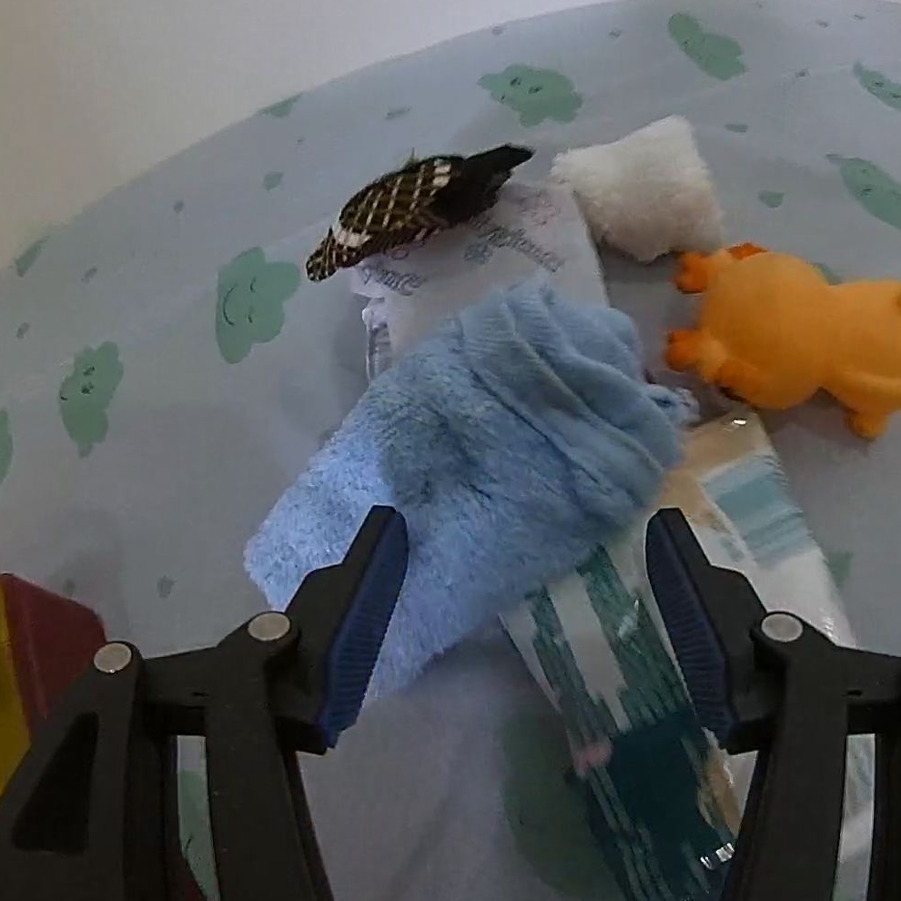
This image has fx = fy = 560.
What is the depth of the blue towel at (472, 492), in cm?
13.5
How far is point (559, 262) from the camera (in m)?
0.17
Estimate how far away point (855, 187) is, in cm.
24.1
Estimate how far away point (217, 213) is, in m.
0.26
